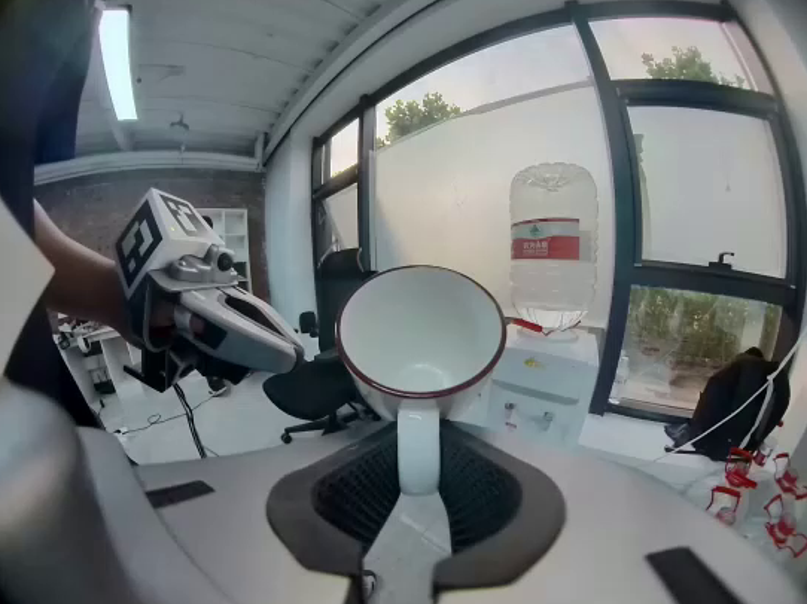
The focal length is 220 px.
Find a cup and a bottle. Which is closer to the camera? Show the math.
Cup: at (419, 333), depth ≈ 11.9 cm
Bottle: at (554, 209), depth ≈ 47.9 cm
Compare the depths: 11.9 < 47.9
Answer: cup
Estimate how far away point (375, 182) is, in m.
1.70
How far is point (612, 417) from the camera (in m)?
0.84
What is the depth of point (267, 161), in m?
2.40
